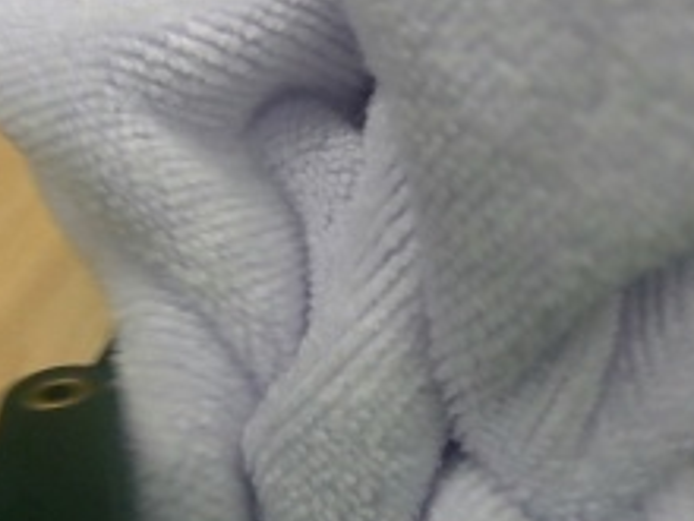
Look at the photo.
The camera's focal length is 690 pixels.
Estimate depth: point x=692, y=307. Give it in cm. 6.2cm.
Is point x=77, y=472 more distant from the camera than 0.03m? Yes.
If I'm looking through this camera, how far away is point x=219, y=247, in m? 0.072m.
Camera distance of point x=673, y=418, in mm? 64mm.
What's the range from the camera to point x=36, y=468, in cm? 6.4cm.
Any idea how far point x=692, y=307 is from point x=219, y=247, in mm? 46mm.
